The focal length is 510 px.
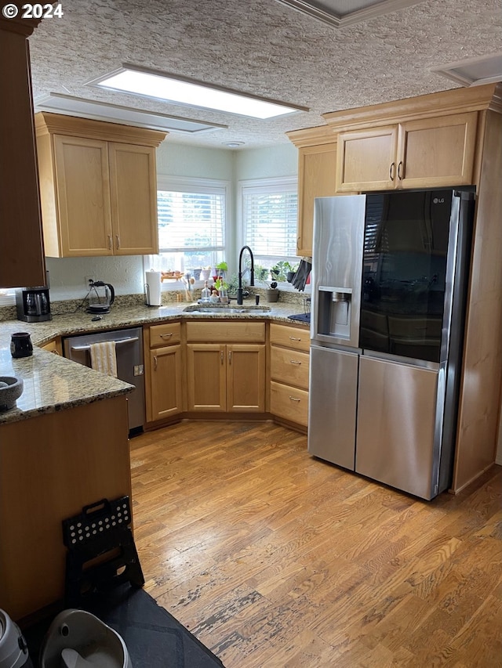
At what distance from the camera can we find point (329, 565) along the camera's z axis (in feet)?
8.06

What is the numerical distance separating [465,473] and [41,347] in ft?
9.05

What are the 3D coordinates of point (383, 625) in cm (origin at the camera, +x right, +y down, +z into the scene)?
(54, 120, 208)

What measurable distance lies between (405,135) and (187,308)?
87.4 inches

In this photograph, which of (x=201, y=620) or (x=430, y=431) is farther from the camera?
(x=430, y=431)

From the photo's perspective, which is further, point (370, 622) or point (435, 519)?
point (435, 519)

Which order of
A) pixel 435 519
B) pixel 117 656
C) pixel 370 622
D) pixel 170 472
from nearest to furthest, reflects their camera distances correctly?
pixel 117 656 → pixel 370 622 → pixel 435 519 → pixel 170 472

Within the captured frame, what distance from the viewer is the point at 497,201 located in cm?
293

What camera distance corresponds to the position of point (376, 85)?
266 centimetres

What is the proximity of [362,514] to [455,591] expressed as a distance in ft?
2.24

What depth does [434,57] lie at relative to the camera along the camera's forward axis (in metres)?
2.20

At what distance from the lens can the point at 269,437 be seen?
3949 millimetres

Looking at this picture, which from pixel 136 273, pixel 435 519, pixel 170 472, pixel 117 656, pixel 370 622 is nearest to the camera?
pixel 117 656

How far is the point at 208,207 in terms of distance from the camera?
493cm

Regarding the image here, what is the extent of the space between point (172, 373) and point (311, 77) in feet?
7.92

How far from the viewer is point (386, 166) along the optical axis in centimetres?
308

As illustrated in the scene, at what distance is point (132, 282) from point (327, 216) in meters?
2.01

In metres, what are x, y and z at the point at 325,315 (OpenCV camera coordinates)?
(0.49, -0.12, 3.35)

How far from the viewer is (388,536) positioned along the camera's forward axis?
2.68 meters

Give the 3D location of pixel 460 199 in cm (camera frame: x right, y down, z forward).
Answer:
(111, -72, 269)

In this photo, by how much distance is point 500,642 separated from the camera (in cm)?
199

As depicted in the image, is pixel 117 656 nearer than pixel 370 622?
Yes

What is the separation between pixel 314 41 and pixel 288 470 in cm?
250
